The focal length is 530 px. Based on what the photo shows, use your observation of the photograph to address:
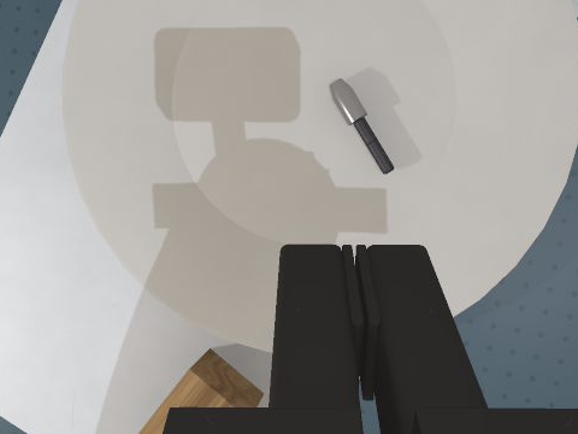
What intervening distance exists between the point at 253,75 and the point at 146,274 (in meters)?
0.116

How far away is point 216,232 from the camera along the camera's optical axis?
282 millimetres

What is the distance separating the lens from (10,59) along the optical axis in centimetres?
30.3

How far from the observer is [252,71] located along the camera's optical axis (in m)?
0.275

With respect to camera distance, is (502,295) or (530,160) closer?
(530,160)

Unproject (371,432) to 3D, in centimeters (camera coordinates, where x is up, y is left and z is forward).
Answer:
(-11.4, -4.4, 28.3)

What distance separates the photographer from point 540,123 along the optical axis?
0.242 metres

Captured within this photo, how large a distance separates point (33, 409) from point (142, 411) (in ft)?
0.223

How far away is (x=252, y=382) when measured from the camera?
0.958 feet

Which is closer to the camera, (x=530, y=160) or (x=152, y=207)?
(x=530, y=160)

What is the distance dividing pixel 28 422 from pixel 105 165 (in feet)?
0.532

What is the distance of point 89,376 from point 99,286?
53 mm

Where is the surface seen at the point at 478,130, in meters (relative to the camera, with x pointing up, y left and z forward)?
(0.041, -0.091, 0.254)

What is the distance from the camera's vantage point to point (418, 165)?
10.38 inches

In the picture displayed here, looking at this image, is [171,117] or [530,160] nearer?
[530,160]

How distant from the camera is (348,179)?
270 mm

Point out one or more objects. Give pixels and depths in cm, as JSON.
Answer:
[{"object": "plate", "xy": [273, 153], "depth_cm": 27.6}, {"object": "block", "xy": [206, 391], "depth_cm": 26.3}, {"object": "plug", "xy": [357, 118], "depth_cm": 25.7}]

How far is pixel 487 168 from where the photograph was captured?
252mm
